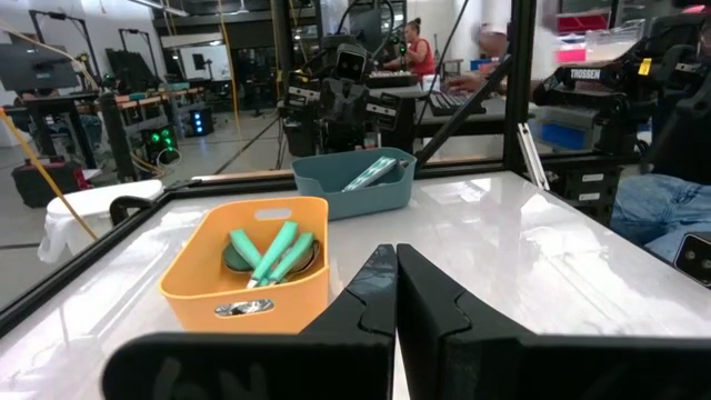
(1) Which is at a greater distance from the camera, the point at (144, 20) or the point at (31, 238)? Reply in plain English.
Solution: Between the point at (31, 238) and the point at (144, 20), the one that lies farther from the camera is the point at (144, 20).
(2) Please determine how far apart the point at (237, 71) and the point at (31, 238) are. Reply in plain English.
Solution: A string stretched from the point at (237, 71) to the point at (31, 238) would measure 2.70m.
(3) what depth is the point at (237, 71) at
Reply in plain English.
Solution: The estimated depth of the point at (237, 71) from the camera is 4.41m.
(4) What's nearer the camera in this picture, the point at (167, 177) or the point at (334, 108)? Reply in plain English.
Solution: Of the point at (167, 177) and the point at (334, 108), nearest the camera position is the point at (334, 108).
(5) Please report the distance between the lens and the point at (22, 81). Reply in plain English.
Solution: The point at (22, 81) has a depth from the camera of 3.10m.
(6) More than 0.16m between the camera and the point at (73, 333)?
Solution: Yes.
